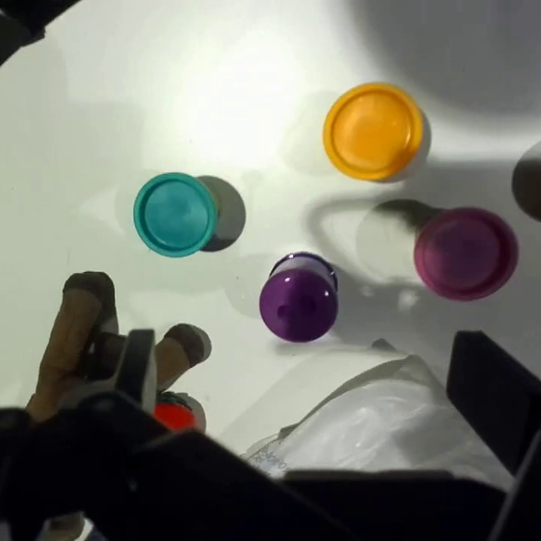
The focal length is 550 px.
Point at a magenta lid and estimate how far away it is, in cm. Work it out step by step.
Location: (466, 246)
Edges: (465, 208), (465, 300)
Span in pixels = 300 − 208 = 92 px
Real span ≈ 5.0 cm
Distance = focal length × real span / span in pixels = 550 × 5.0 / 92 = 29.9 cm
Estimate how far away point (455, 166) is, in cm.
33.7
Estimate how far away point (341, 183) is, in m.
0.355
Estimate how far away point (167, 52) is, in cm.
36.4
